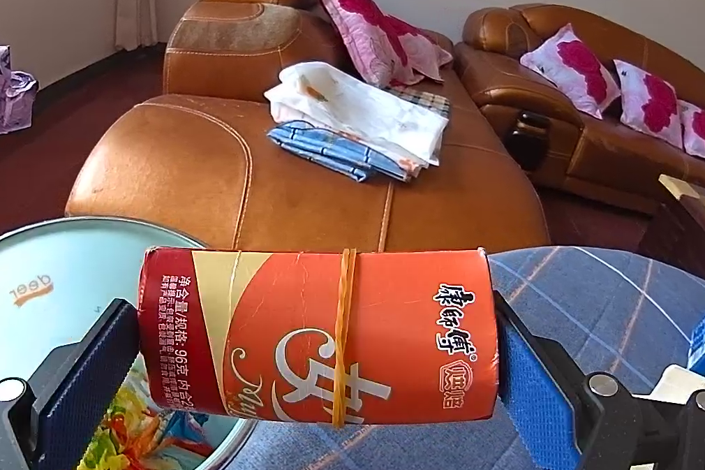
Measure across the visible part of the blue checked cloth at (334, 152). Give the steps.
Physical span ≈ 27.1 cm
Edge pixels: (276, 127), (401, 180)
Span in the image = √((401 − 276)² + (180 − 127)²) = 136 px
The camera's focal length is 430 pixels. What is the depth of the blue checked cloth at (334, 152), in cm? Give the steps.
Distance from the camera = focal length × physical span ÷ span in the image = 430 × 27.1 ÷ 136 = 85.7 cm
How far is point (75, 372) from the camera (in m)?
0.074
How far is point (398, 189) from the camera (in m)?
0.805
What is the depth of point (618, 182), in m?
1.556
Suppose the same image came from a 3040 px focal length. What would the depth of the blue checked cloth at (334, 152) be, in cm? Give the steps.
Distance from the camera = focal length × physical span ÷ span in the image = 3040 × 27.1 ÷ 136 = 605.8 cm
